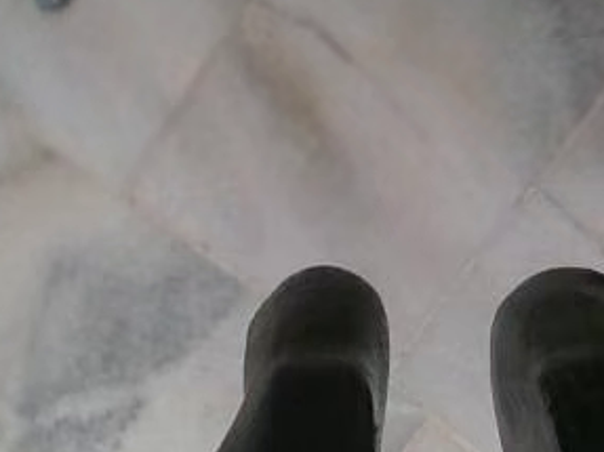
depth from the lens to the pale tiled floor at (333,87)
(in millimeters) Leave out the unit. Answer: 631
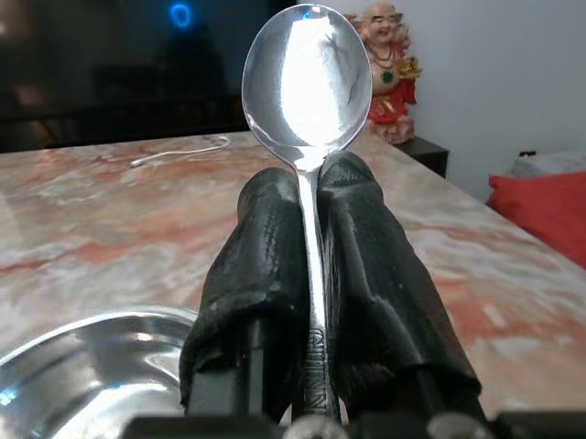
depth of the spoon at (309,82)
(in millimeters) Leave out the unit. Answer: 117
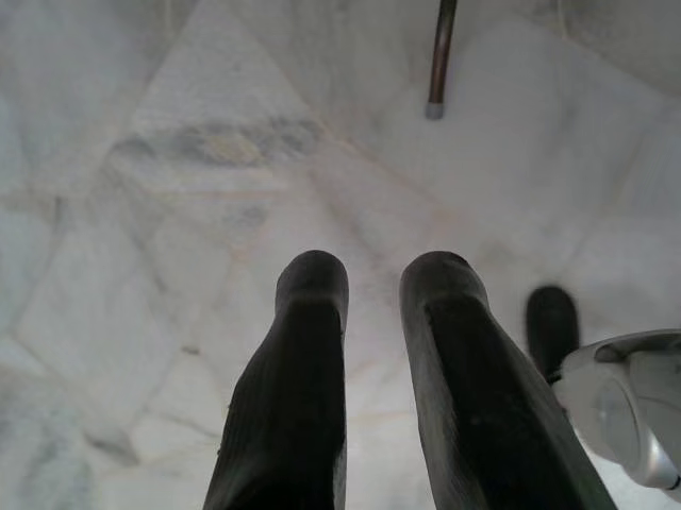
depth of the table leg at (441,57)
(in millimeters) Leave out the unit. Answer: 519
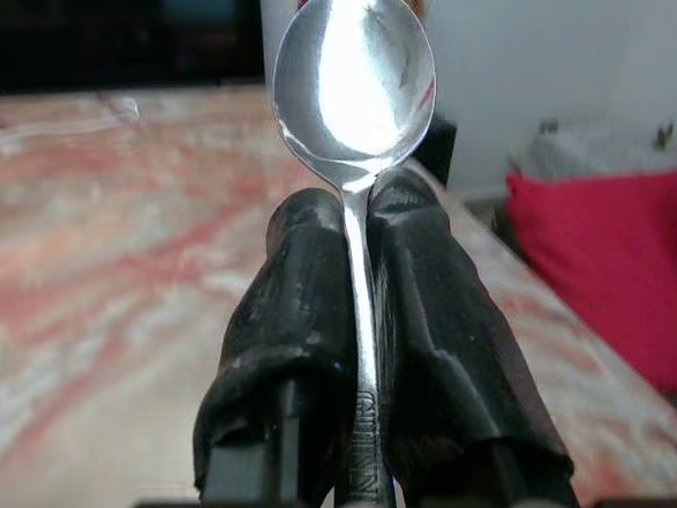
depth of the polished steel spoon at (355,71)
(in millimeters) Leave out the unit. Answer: 112
